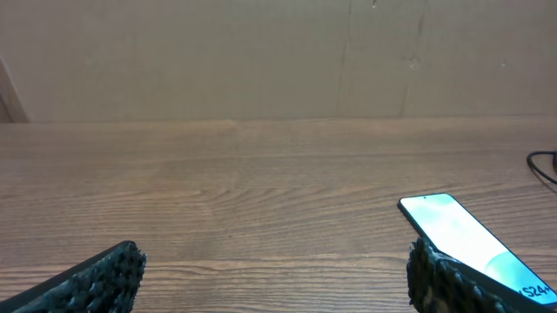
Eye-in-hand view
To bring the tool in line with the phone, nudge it right.
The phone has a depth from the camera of 33 cm.
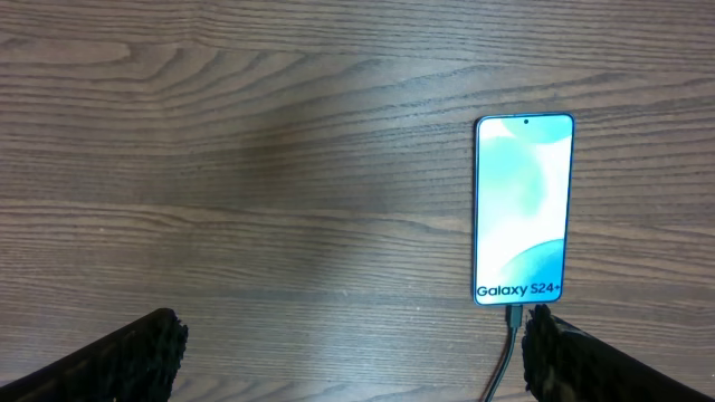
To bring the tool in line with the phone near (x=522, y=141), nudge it right.
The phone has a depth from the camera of 28 cm.
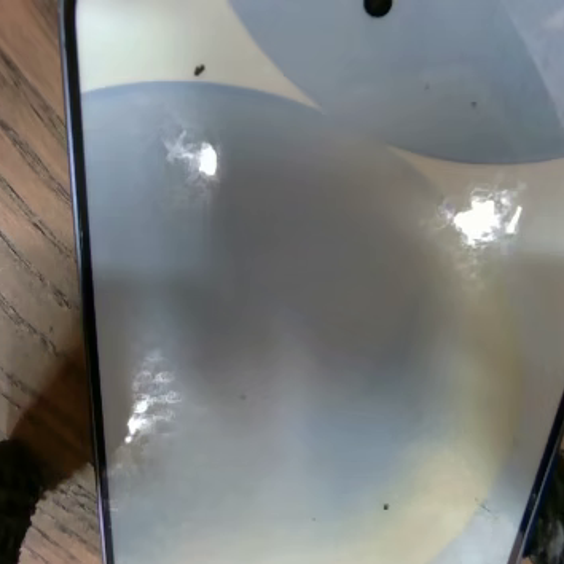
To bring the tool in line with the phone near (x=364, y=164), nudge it right.
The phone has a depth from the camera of 7 cm.
